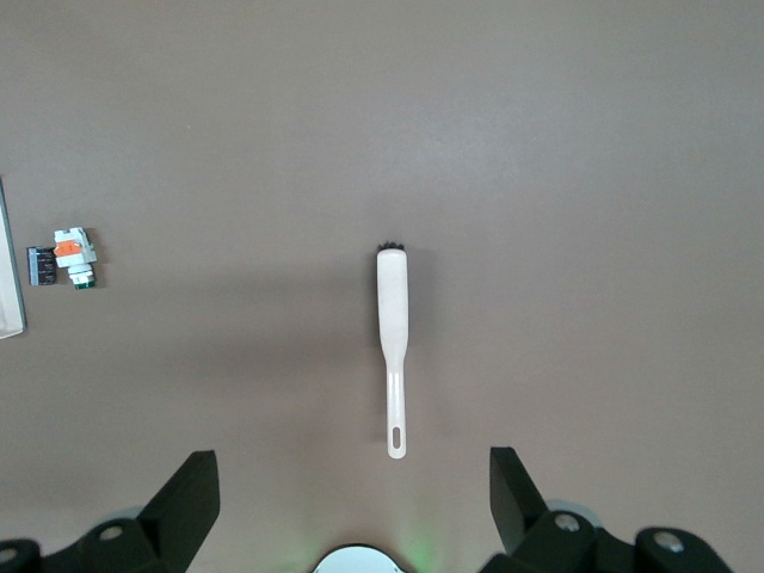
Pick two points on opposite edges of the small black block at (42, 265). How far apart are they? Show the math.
Actual size ≈ 5.3 cm
Edge pixels: (41, 247), (43, 284)
Apparent size = √((43 - 41)² + (284 - 247)²) = 37 px
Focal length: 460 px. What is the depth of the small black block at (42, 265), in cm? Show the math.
Depth = focal length · actual size / apparent size = 460 · 5.3 / 37 = 65.9 cm
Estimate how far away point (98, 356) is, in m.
0.684
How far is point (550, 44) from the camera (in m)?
0.587
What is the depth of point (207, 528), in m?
0.143
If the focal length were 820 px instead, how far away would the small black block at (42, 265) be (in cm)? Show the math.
Depth = focal length · actual size / apparent size = 820 · 5.3 / 37 = 117.5 cm
